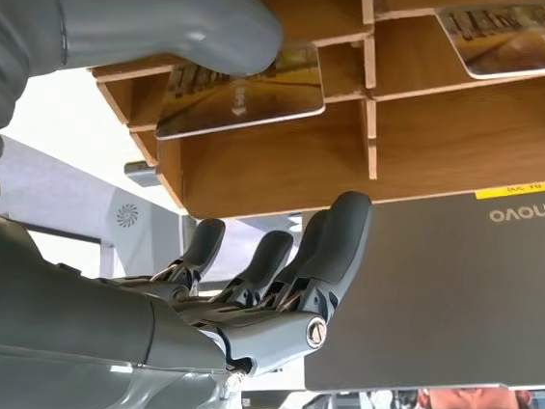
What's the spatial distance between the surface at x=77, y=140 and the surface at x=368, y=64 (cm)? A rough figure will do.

36 cm

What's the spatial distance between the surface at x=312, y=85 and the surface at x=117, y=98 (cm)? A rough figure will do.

9 cm

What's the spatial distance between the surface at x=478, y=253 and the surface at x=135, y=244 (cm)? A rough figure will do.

141 cm

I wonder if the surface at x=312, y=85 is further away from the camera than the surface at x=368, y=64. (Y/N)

N

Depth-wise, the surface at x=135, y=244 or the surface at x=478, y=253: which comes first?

the surface at x=478, y=253

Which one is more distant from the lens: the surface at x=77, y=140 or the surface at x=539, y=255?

the surface at x=77, y=140

